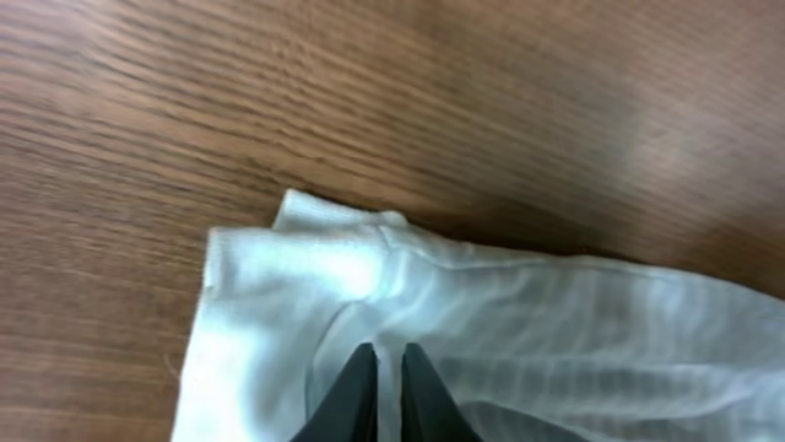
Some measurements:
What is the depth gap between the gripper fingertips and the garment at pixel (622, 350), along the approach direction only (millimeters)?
37

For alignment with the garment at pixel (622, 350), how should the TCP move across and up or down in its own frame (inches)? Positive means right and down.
[3.3, 1.2]

